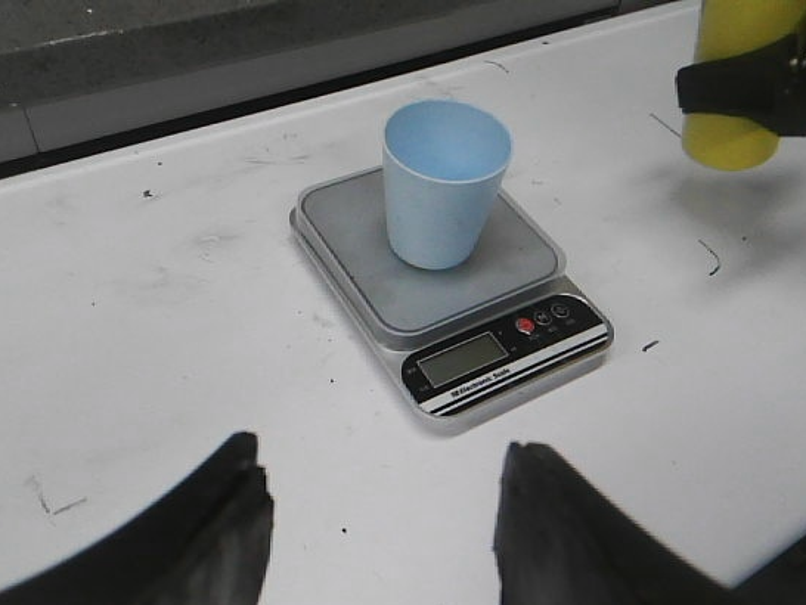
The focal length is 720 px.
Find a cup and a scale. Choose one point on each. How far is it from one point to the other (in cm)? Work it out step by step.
Cup: at (446, 148), depth ≈ 45.1 cm
Scale: at (481, 335), depth ≈ 44.8 cm
Offset across the image ≈ 11.9 cm
Depth offset = 45.1 − 44.8 = 0.3 cm
Distance = √(offset across the image² + depth offset²) = √(11.9² + 0.3²) = 11.9 cm
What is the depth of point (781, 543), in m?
0.40
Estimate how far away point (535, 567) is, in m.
0.10
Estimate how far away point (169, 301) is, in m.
0.48
